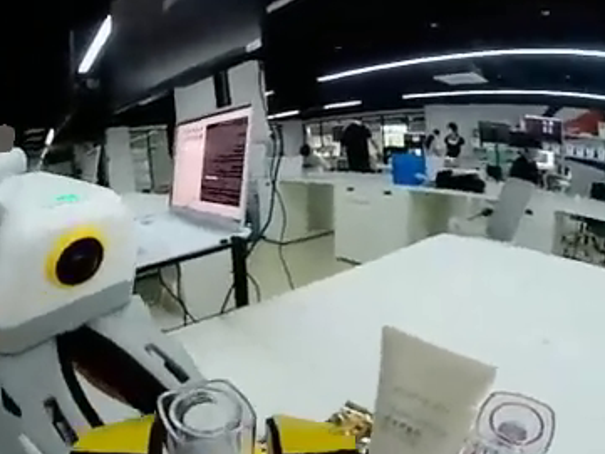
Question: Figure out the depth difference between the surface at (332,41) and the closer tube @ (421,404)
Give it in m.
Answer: 4.12 m

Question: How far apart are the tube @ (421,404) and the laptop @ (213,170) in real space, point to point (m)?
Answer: 0.65 m

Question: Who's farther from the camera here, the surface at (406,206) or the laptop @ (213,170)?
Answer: the surface at (406,206)

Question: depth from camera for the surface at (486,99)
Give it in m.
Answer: 4.80 m

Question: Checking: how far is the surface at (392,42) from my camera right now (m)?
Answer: 4.25 m

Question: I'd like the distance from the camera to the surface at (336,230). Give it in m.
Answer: 3.24 m

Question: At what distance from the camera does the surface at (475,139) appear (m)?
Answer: 5.04 m

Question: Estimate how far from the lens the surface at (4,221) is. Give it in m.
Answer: 0.10 m

